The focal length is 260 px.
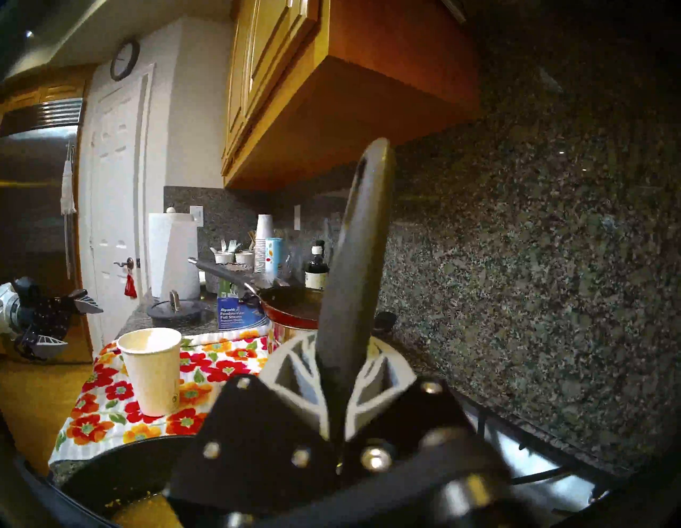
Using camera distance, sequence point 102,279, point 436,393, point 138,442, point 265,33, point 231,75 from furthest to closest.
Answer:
point 102,279
point 231,75
point 265,33
point 138,442
point 436,393

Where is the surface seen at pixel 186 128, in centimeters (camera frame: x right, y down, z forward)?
(-82.2, -73.4, 130.7)

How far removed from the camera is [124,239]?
1.42 metres

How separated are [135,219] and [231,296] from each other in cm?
122.6

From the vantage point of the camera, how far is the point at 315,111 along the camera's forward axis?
419mm

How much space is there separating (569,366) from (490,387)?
13.6 centimetres

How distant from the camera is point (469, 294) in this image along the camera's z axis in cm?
42.4

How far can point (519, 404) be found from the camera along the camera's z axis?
13.34 inches

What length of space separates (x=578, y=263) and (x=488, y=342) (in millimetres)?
183

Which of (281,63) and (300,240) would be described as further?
(300,240)

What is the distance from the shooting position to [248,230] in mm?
1519

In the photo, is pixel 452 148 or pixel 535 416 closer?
pixel 535 416

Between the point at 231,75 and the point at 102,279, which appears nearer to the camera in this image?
the point at 231,75

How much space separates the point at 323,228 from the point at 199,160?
94.2 centimetres

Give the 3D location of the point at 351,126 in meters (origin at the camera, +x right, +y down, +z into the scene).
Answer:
(0.030, -0.259, 0.481)

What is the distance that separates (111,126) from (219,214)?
1.01 metres

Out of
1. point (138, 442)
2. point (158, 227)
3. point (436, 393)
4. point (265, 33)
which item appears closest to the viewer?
point (436, 393)

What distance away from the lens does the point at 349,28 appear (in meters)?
0.26

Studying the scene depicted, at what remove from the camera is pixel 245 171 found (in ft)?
3.12

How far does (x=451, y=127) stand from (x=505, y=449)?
502 mm

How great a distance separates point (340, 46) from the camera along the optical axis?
26.2 centimetres

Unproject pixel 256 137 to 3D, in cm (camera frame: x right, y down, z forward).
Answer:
(-19.2, -30.0, 60.1)

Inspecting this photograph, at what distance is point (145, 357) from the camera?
0.965ft
